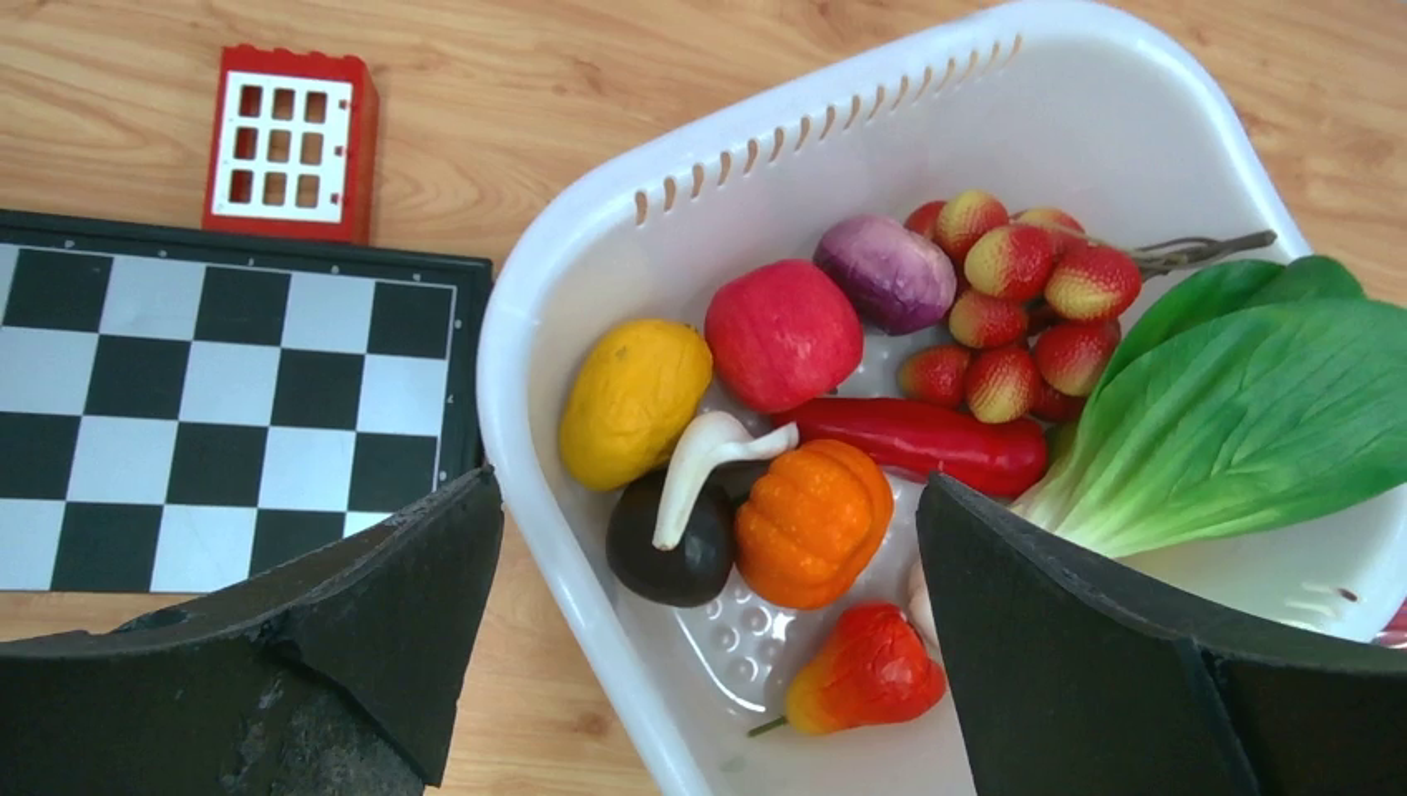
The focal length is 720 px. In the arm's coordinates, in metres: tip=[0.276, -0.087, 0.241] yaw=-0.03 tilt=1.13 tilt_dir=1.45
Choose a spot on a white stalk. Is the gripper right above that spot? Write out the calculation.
White stalk: pixel (715, 440)
Where the gripper would land: (634, 533)
Error right in the picture ~ 0.034 m
Error up in the picture ~ 0.041 m
Picture right, in the arm's axes = (cos(yaw), sin(yaw)) = (cos(-0.03), sin(-0.03)) = (1.000, -0.030)
Picture up, in the arm's axes = (-sin(yaw), cos(yaw)) = (0.030, 1.000)
Move = error right * picture right + error up * picture up = 0.034 * (1.000, -0.030) + 0.041 * (0.030, 1.000) = (0.035, 0.040) m
New position = tip + move = (0.276, -0.087) + (0.035, 0.040) = (0.311, -0.047) m
Distance to move = sqrt(0.035**2 + 0.040**2) = 0.053 m
Lined up (within 0.02 m)? 0.053 >= 0.02, so no
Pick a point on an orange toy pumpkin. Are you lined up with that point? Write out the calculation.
Orange toy pumpkin: pixel (818, 509)
Where the gripper would land: (634, 533)
Error right in the picture ~ 0.078 m
Error up in the picture ~ 0.010 m
Picture right, in the arm's axes = (cos(yaw), sin(yaw)) = (cos(-0.03), sin(-0.03)) = (1.000, -0.030)
Picture up, in the arm's axes = (-sin(yaw), cos(yaw)) = (0.030, 1.000)
Move = error right * picture right + error up * picture up = 0.078 * (1.000, -0.030) + 0.010 * (0.030, 1.000) = (0.078, 0.008) m
New position = tip + move = (0.276, -0.087) + (0.078, 0.008) = (0.354, -0.079) m
Distance to move = sqrt(0.078**2 + 0.008**2) = 0.078 m
Lined up (within 0.02 m)? 0.078 >= 0.02, so no
